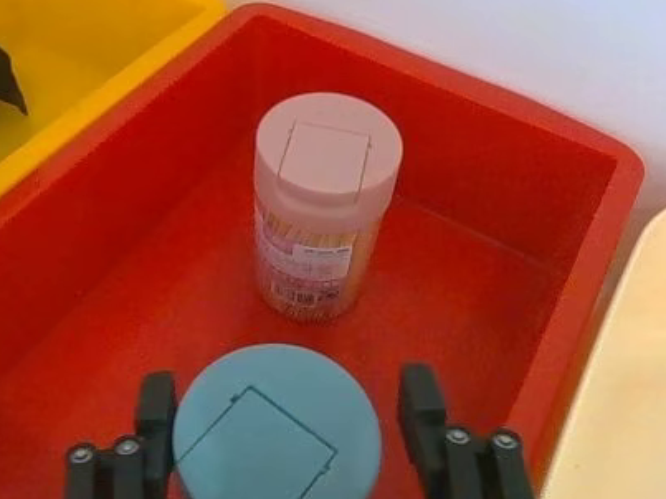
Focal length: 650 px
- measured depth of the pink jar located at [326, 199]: 0.206m
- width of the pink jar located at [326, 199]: 0.047m
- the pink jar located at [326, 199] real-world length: 0.087m
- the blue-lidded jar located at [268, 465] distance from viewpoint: 0.153m
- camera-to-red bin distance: 0.264m
